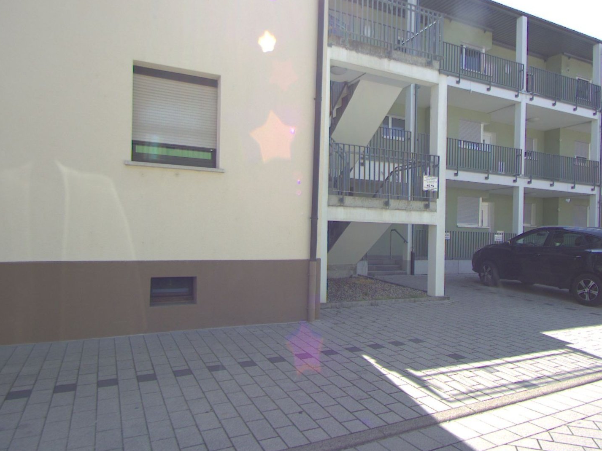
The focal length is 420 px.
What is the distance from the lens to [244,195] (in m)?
6.31

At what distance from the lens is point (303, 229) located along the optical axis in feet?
22.1

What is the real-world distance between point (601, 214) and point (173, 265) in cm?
2364

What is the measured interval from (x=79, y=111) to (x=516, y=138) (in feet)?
49.3

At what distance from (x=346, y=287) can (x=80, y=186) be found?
568cm

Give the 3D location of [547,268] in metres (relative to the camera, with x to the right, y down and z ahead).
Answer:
(5.79, 0.97, 9.65)

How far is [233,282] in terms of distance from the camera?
6246mm

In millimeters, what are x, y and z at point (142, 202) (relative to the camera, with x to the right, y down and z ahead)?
(-2164, -305, 5713)

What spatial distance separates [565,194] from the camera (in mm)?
16480

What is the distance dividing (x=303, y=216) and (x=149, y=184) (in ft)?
7.86

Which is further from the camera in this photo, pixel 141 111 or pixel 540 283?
pixel 540 283

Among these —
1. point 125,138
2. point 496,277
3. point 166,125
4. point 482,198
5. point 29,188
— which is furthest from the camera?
point 482,198

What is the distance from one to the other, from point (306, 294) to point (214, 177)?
2298 mm

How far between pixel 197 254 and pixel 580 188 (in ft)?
57.2

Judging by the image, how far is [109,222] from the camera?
219 inches

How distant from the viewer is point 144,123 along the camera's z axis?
5858 mm

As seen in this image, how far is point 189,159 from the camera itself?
232 inches

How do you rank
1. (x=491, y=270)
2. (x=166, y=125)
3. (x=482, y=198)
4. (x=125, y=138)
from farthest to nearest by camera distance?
(x=482, y=198), (x=491, y=270), (x=166, y=125), (x=125, y=138)

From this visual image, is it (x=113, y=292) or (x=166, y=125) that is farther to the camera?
(x=166, y=125)

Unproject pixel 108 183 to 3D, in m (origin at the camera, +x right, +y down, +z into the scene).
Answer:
(-2.54, -0.53, 5.51)

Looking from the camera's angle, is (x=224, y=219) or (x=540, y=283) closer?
(x=224, y=219)

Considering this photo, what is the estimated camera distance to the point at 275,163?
21.4 feet

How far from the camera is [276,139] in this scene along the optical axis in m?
6.50
